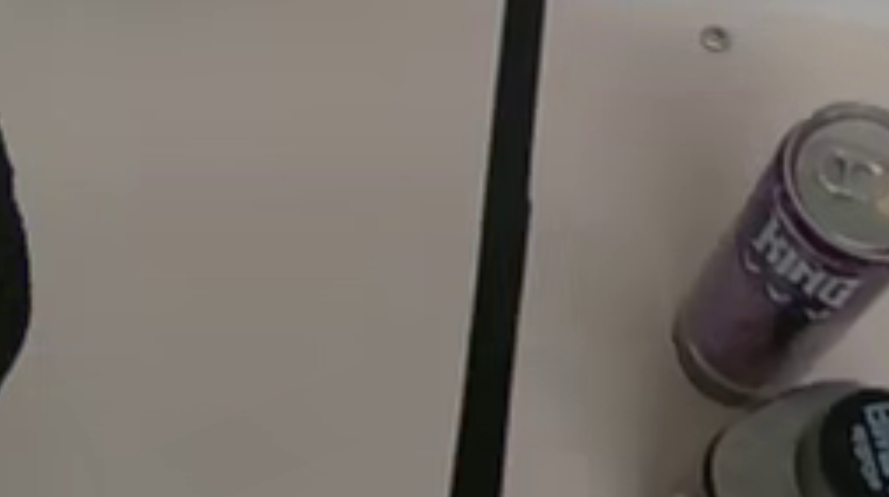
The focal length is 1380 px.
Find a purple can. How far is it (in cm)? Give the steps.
Pixel: (848, 204)
Opposite edges: (749, 200), (858, 309)
Size in pixels = sqrt((858 - 749)**2 + (309 - 200)**2) = 154 px
Real size ~ 4.9 cm
Depth = focal length * real size / size in pixels = 1380 * 4.9 / 154 = 43.9 cm
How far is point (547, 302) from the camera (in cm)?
55.4
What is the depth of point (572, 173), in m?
0.586
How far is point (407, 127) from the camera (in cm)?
58.3
